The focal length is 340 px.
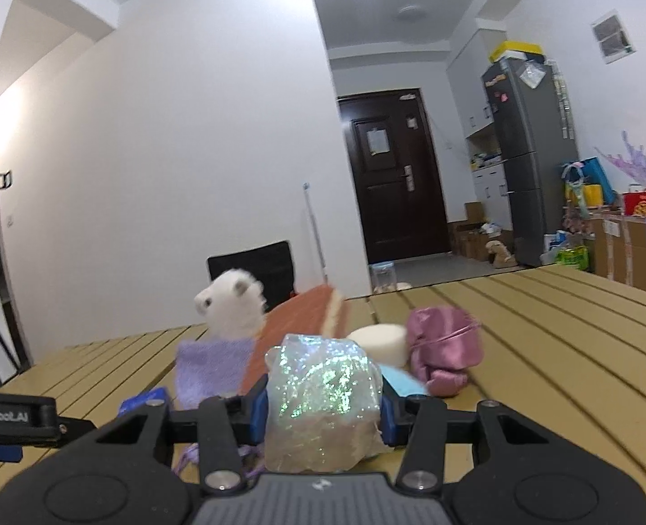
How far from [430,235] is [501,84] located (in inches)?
84.14

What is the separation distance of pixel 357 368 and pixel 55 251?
2578mm

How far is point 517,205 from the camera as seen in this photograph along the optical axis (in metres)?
2.563

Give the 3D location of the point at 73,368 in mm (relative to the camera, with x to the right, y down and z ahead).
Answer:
(-476, 183, 480)

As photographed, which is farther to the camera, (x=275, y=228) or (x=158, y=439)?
(x=275, y=228)

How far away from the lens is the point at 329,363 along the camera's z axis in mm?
123

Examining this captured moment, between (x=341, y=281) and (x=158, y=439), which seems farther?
(x=341, y=281)

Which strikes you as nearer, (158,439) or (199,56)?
(158,439)

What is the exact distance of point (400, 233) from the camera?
13.166ft

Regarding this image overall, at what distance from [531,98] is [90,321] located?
3686mm

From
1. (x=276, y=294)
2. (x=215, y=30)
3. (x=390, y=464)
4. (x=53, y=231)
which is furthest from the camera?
(x=53, y=231)

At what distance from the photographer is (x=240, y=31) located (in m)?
1.644

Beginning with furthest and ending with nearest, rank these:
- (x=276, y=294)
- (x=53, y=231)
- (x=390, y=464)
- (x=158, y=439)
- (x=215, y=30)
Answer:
(x=53, y=231) → (x=215, y=30) → (x=276, y=294) → (x=390, y=464) → (x=158, y=439)

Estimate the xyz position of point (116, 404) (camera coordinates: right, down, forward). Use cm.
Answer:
(-24.6, 16.0, 31.5)

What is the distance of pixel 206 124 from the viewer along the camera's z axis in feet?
5.665

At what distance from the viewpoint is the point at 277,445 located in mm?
108

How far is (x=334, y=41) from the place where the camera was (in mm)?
3452

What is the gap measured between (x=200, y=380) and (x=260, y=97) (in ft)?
5.888

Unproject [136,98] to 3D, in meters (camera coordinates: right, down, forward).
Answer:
(-1.164, -1.079, 1.699)

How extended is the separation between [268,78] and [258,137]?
14.56 inches

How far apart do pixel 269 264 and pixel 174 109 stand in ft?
3.979

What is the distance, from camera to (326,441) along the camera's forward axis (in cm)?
10.8

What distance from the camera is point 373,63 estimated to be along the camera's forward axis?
12.371 ft
